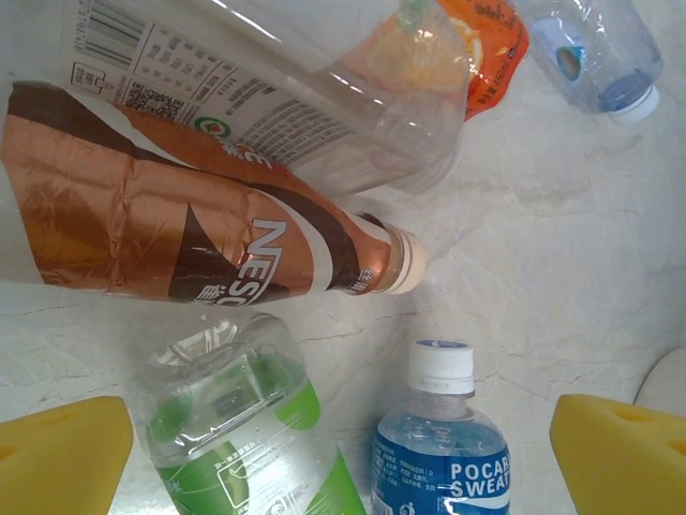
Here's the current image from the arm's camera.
**Question:** What lateral offset do the fingertips have to make up to be aligned with the brown-labelled bottle at (214,236)?
**Answer:** 36mm left, approximately.

**Question:** How far away from the viewer does the blue-labelled bottle at (443,457) sit?
**Answer:** Around 174mm.

**Question:** How far to the left or right of where the gripper is pointing is the blue-labelled bottle at (443,457)?
**Answer:** Estimate: 44mm right.

**Question:** How far forward of the tool tip is the green-labelled bottle at (241,425), along the tool axis?
**Answer:** 25mm more.

